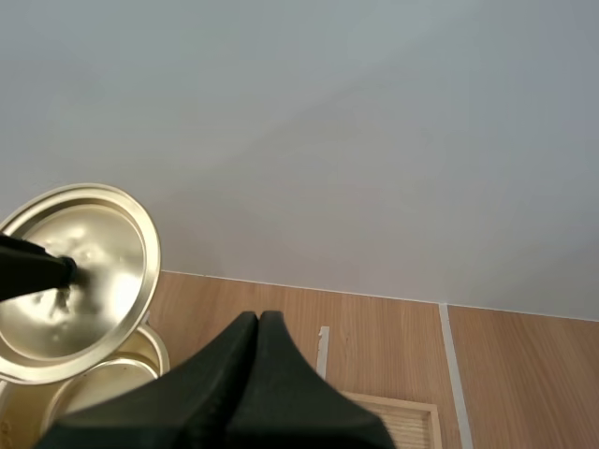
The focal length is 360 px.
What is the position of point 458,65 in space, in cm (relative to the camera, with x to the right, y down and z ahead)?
(12.1, -12.6, 27.9)

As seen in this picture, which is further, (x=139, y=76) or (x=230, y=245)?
(x=230, y=245)

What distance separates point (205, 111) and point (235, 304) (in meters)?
0.279

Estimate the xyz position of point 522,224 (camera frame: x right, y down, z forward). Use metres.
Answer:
(0.239, -0.004, 0.389)

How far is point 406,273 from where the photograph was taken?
1.572 ft

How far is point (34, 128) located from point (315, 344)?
409 millimetres

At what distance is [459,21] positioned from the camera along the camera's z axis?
0.844 feet

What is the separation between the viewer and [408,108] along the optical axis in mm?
310

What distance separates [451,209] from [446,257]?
84 mm

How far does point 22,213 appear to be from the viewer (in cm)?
33.1

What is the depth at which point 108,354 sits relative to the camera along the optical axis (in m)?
0.269

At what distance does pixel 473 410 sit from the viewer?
41.5 cm

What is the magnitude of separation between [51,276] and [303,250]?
0.278 meters

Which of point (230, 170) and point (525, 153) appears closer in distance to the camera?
point (525, 153)

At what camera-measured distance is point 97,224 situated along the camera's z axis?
32.1cm

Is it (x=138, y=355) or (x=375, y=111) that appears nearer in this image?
(x=375, y=111)

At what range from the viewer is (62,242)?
1.045 feet
